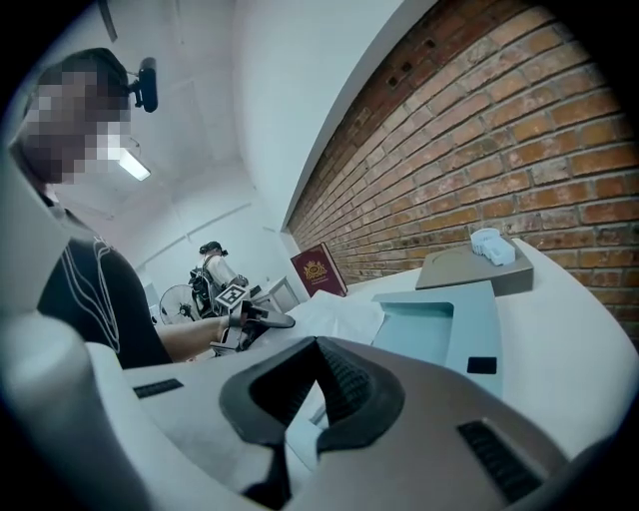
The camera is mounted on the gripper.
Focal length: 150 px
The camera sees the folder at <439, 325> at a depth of 0.22 m.
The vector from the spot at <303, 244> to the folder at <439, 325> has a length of 2.01 m.
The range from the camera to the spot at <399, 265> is 0.76 m.
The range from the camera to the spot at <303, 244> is 2.15 m.
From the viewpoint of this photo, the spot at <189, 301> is 1.89 m away.
